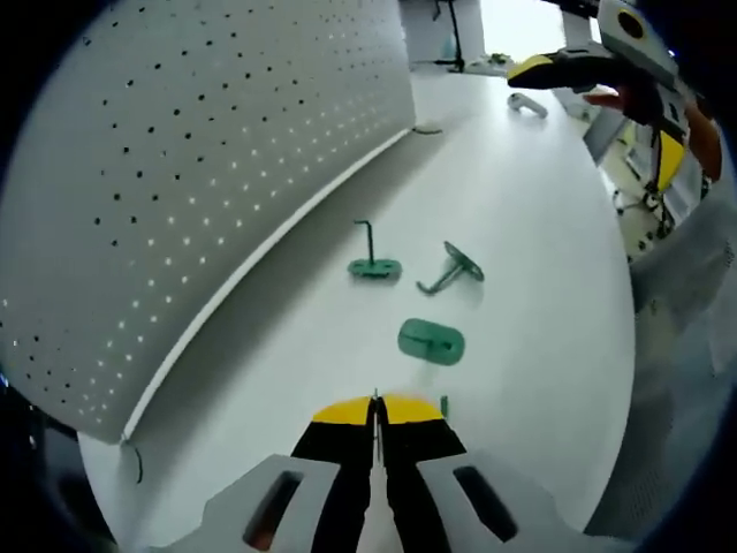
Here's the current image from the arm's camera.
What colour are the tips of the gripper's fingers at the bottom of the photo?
The tips of the gripper's fingers are yellow.

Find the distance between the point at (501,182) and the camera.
The camera is 26.0 cm from the point at (501,182).

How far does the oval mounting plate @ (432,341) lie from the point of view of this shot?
Depth: 15.5 cm.

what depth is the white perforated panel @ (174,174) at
Depth: 13.7 cm.

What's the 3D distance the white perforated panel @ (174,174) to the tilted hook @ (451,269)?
Around 24.6 cm, point to point.

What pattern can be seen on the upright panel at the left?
It has a regular grid of small round holes.

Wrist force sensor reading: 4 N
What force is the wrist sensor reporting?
4 N

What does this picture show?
A gripper with yellow-tipped fingers is over a white table holding several green hook pieces, with a perforated panel on the left and another similar gripper at the upper right.

